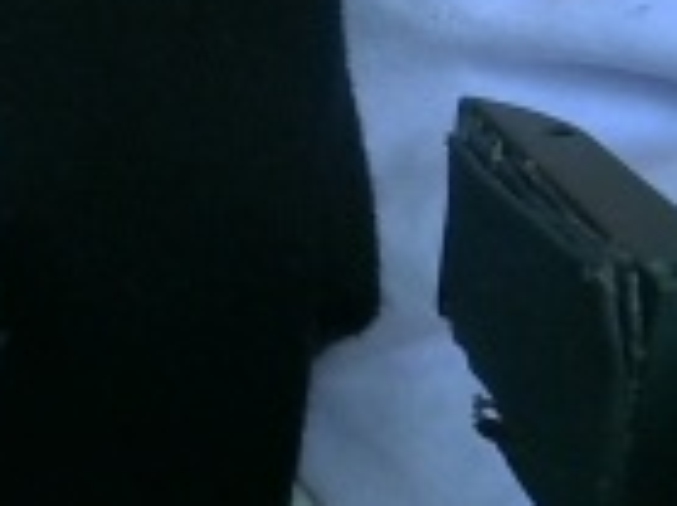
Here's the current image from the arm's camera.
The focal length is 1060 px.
farther of the surface at (582, 372) and the black sock @ (75, 99): black sock @ (75, 99)
distance camera to the surface at (382, 31) (cm): 14.9
distance between the black sock @ (75, 99) and the surface at (450, 411) (cm): 6.2
